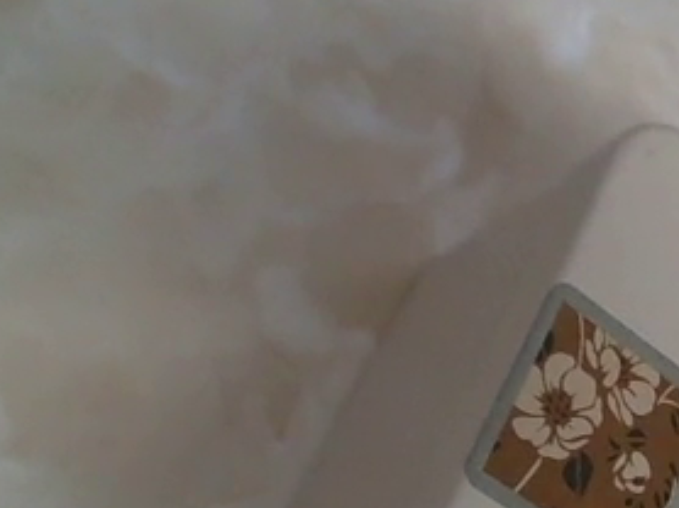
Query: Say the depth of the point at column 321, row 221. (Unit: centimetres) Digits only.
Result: 24.1
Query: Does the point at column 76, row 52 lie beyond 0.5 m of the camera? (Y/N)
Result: N
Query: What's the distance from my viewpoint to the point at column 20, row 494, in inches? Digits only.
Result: 7.8
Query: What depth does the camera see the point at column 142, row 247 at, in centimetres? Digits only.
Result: 22.3
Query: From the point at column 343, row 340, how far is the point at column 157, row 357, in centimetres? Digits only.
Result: 4.5
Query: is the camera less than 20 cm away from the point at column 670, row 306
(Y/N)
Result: Y
